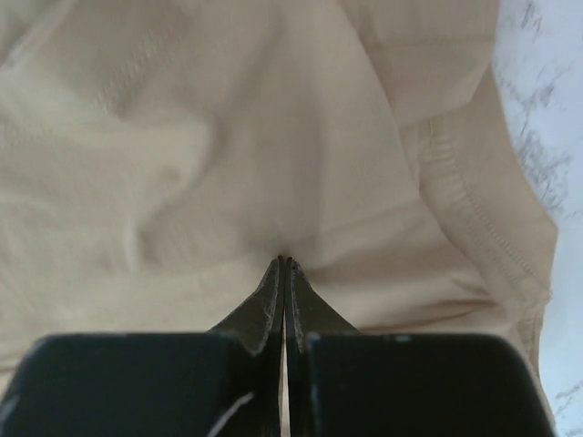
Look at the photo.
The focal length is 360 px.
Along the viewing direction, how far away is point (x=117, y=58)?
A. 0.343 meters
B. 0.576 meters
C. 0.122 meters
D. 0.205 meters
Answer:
C.
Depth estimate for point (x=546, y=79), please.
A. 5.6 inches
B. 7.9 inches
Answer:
A.
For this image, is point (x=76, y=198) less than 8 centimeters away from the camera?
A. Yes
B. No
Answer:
B.
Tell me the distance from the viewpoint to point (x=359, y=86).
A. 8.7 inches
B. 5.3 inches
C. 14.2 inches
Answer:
B.
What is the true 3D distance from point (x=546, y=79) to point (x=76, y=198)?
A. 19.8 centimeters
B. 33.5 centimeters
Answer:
A.
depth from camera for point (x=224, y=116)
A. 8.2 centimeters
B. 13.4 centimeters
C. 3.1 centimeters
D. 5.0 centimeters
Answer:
B.
